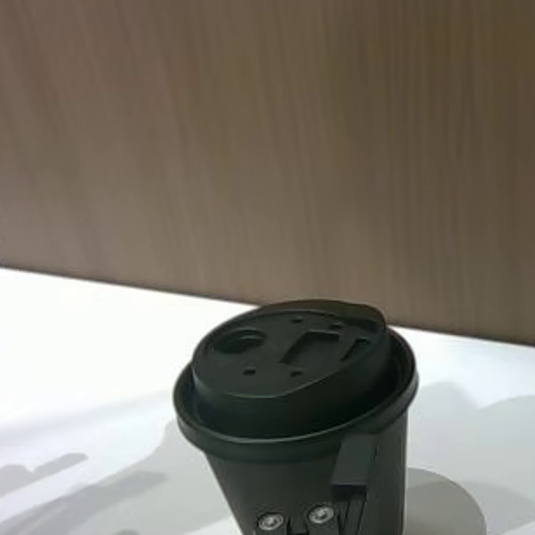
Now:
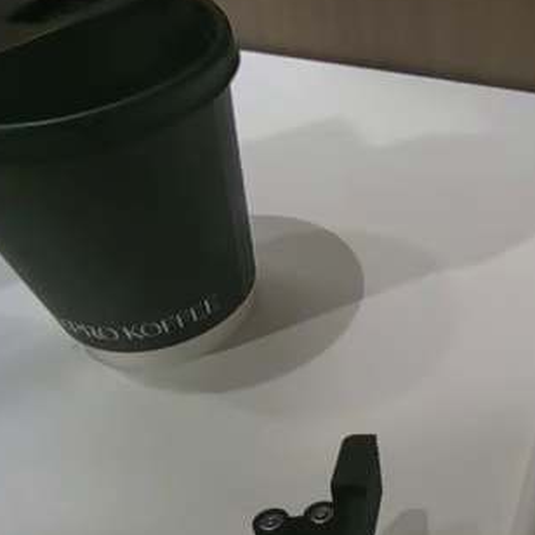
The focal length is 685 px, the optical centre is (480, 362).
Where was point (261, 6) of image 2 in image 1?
[387, 293]
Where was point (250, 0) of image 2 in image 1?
[379, 289]
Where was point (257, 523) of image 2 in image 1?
on the gripper
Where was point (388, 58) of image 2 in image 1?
[486, 330]
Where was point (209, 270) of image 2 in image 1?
[381, 524]
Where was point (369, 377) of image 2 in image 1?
out of view
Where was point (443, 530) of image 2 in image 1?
out of view
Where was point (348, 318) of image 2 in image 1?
out of view
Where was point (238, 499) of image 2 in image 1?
out of view
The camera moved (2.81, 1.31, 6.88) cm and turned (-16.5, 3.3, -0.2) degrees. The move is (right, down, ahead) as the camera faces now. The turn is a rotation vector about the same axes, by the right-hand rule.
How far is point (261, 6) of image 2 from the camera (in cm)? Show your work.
In image 1: (387, 293)
Lens distortion: small
Without the rotation = (387, 293) rotated by (16.5, -3.3, 0.2) degrees = (338, 79)
Shift in x = 338 - 261 = 77 px
Pixels from centre = 338 - 480 = -142 px
Depth = (focal length × move right - pixels from centre × move ahead) / shift = (685 × 2.81 - (-142) × 6.88) / 77 = (1924.85 - (-976.96)) / 77 = 2901.81 / 77 = 37.7 cm
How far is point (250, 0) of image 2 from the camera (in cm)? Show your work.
In image 1: (379, 289)
Lens distortion: small
Without the rotation = (379, 289) rotated by (16.5, -3.3, 0.2) degrees = (329, 75)
Shift in x = 329 - 250 = 79 px
Pixels from centre = 329 - 480 = -151 px
Depth = (focal length × move right - pixels from centre × move ahead) / shift = (685 × 2.81 - (-151) × 6.88) / 79 = (1924.85 - (-1038.88)) / 79 = 2963.73 / 79 = 37.5 cm
